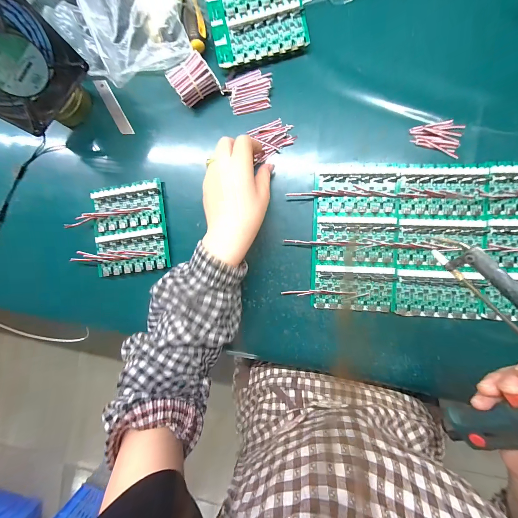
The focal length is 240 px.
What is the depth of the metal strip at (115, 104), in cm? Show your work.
Edges: (97, 79), (128, 135)
Physical size ≈ 9.4 cm
Apparent size = sqrt((128 - 97)^2 + (135 - 79)^2) = 64 px
Distance = focal length * physical size / apparent size = 240 * 9.4 / 64 = 35.2 cm
